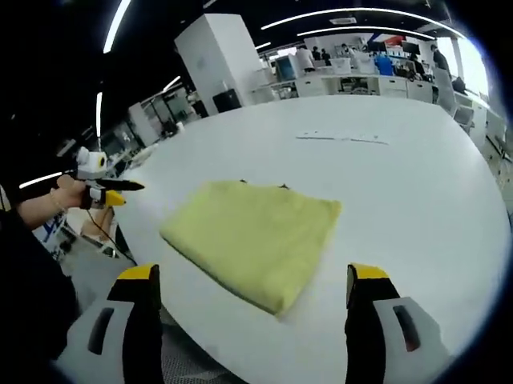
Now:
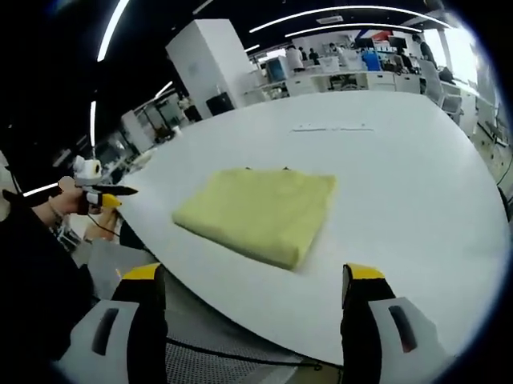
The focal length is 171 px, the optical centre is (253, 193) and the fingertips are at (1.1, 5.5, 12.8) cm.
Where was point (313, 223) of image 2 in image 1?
[307, 264]
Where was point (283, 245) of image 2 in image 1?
[270, 285]
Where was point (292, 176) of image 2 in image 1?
[290, 197]
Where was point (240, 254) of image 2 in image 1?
[225, 287]
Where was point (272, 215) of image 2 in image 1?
[263, 245]
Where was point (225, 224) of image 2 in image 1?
[211, 249]
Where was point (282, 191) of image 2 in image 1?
[277, 215]
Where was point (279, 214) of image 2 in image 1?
[270, 245]
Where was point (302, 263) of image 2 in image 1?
[289, 309]
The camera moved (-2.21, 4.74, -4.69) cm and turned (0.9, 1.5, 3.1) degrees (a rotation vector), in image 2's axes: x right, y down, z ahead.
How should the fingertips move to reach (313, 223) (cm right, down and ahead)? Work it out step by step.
Same point in image 1: (307, 264)
Lens distortion: too large to triangulate
Depth by eye ~ 26.4 cm
Right of the camera ~ 9.8 cm
Down from the camera ~ 5.0 cm
Offset = (right, down, depth) - fingertips = (9.8, 5.0, 26.4) - (1.1, 5.5, 12.8) = (8.7, -0.5, 13.6) cm
Between the fingers? no
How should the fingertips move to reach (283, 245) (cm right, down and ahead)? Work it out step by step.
Same point in image 1: (270, 285)
Lens distortion: too large to triangulate
Depth by eye ~ 23.8 cm
Right of the camera ~ 4.4 cm
Down from the camera ~ 7.6 cm
Offset = (right, down, depth) - fingertips = (4.4, 7.6, 23.8) - (1.1, 5.5, 12.8) = (3.3, 2.1, 11.0) cm
Between the fingers? no
